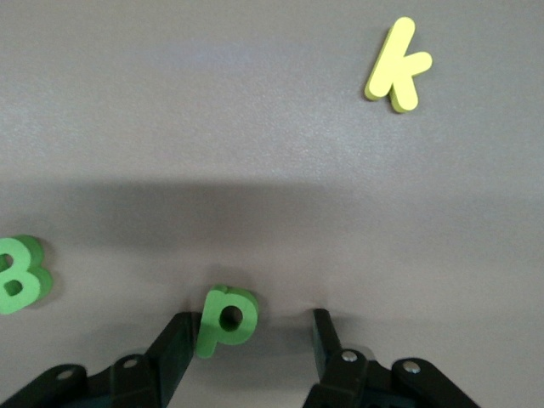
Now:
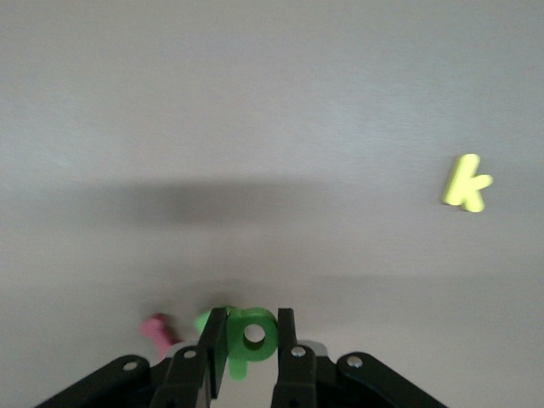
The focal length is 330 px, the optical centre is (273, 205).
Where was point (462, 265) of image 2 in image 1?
[387, 196]
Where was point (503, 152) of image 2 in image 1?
[454, 27]
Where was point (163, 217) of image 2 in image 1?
out of view
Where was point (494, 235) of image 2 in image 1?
[434, 154]
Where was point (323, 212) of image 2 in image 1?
[181, 97]
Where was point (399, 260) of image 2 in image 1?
[294, 181]
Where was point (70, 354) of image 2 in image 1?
out of view
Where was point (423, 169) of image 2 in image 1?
[336, 42]
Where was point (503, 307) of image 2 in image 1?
[442, 263]
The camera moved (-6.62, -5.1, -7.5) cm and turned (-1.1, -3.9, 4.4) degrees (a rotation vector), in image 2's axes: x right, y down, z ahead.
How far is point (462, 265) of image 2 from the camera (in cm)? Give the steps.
In image 1: (387, 196)
Lens distortion: small
With the camera's turn undone = (387, 196) rotated by (1.1, 3.9, -4.4) degrees = (412, 179)
Shift in y = 179 − 265 = -86 px
Pixels from centre = 179 − 205 = -26 px
Depth = (focal length × move down − pixels from centre × move ahead) / shift = (330 × (-5.1) − (-26) × (-7.5)) / (-86) = (-1683 − 195) / (-86) = -1878 / (-86) = 21.8 cm
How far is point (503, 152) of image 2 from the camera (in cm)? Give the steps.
In image 1: (454, 27)
Lens distortion: small
With the camera's turn undone = (454, 27) rotated by (1.1, 3.9, -4.4) degrees = (471, -4)
Shift in y = -4 − 152 = -156 px
Pixels from centre = -4 − 205 = -209 px
Depth = (focal length × move down − pixels from centre × move ahead) / shift = (330 × (-5.1) − (-209) × (-7.5)) / (-156) = (-1683 − 1567.5) / (-156) = -3250.5 / (-156) = 20.8 cm
